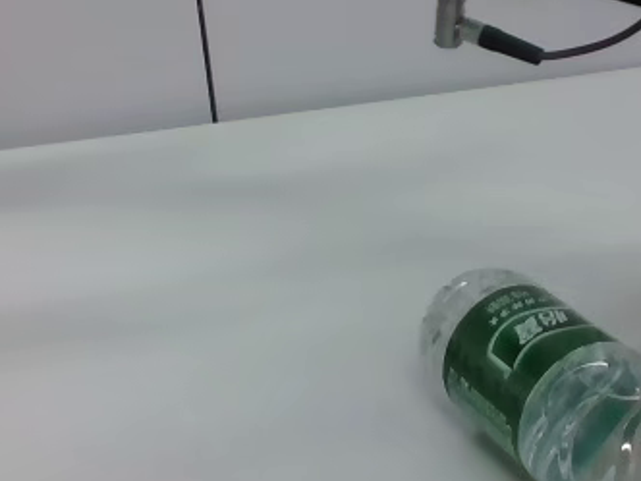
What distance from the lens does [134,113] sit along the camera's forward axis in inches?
33.33

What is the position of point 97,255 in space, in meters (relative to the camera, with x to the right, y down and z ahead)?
(-0.123, 0.009, 0.655)

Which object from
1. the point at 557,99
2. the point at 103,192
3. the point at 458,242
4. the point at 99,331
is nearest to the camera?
the point at 99,331

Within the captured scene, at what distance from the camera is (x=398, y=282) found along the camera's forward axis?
599 millimetres

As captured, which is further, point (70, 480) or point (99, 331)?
point (99, 331)

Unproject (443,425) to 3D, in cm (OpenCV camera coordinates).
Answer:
(5.0, 7.6, 47.8)

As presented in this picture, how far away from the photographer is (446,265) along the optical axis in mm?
613

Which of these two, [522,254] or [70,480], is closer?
[70,480]

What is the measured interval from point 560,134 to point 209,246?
10.45 inches

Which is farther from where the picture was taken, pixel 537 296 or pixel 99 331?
pixel 99 331

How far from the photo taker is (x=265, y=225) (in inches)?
26.74

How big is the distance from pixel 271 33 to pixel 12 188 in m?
0.215

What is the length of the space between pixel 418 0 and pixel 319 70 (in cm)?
8.7

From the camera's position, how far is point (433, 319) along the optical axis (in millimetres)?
472

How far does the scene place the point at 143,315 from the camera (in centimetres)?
58.7

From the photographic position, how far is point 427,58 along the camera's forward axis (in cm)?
87.0

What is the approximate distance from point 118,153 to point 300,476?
15.71 inches

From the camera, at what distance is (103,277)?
2.064ft

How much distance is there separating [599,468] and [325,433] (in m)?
0.128

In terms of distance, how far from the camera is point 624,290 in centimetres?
57.5

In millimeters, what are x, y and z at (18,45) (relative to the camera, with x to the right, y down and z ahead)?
(-204, -132, 811)

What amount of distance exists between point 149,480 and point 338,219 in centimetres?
25.5

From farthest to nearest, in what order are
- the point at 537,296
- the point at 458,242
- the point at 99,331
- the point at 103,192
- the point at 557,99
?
1. the point at 557,99
2. the point at 103,192
3. the point at 458,242
4. the point at 99,331
5. the point at 537,296
